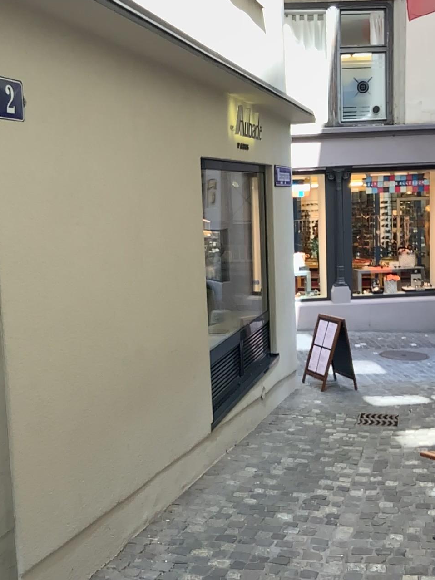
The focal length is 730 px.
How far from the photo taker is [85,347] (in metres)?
3.38

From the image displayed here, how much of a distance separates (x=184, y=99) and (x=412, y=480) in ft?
9.54

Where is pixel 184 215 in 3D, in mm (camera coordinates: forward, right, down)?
(4642, -210, -475)

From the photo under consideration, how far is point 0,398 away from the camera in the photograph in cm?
268

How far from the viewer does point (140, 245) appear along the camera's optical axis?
396cm

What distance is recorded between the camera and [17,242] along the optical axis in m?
2.84

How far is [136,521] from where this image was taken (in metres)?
3.96

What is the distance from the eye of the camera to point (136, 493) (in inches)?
157

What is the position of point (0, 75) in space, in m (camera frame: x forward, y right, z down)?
(2.73, -0.79, -0.79)

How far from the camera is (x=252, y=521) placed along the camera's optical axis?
13.6ft

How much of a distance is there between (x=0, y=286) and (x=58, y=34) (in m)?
1.17

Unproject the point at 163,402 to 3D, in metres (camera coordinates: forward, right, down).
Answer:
(4.37, -0.32, 0.67)

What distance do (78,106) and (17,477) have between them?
5.33 feet

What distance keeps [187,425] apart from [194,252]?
1.13 m

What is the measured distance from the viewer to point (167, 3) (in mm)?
4422

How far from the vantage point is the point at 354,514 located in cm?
420
